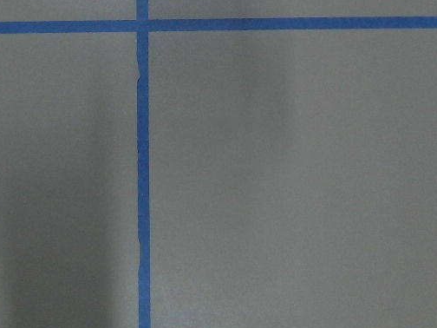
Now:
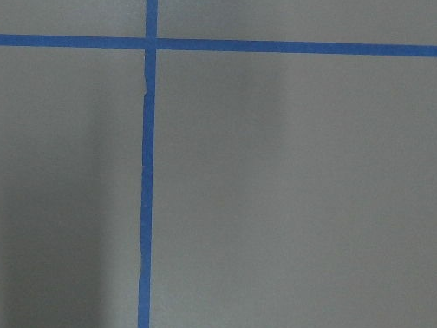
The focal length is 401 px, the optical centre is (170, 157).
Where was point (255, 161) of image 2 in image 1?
[255, 145]
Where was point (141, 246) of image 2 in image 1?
[140, 236]
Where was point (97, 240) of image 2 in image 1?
[94, 231]
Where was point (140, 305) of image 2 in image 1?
[141, 297]
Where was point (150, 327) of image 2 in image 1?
[151, 319]
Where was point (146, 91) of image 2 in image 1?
[139, 76]
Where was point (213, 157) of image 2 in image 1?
[211, 142]
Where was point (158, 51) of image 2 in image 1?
[150, 33]
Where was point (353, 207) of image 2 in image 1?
[359, 190]
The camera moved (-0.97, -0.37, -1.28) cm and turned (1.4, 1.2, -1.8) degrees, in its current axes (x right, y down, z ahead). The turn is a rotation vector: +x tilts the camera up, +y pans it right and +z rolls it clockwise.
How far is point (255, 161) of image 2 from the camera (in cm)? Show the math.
In image 1: (255, 145)
Lens distortion: small
With the camera's turn undone = (255, 145) rotated by (-1.4, -1.2, 1.8) degrees = (246, 157)
Disparity in x = 246 − 255 = -9 px, too small to triangulate
Depth by eye ≈ 35.3 cm
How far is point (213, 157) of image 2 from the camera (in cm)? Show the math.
In image 1: (211, 142)
Lens distortion: small
With the camera's turn undone = (211, 142) rotated by (-1.4, -1.2, 1.8) degrees = (203, 153)
Disparity in x = 203 − 213 = -10 px
Pixels from centre = 203 − 170 = 33 px
Depth = (focal length × move right − pixels from centre × move ahead) ÷ disparity = (401 × (-0.97) − 33 × (-1.28)) ÷ (-10) = (-388.97 − (-42.24)) ÷ (-10) = -346.73 ÷ (-10) = 34.7 cm
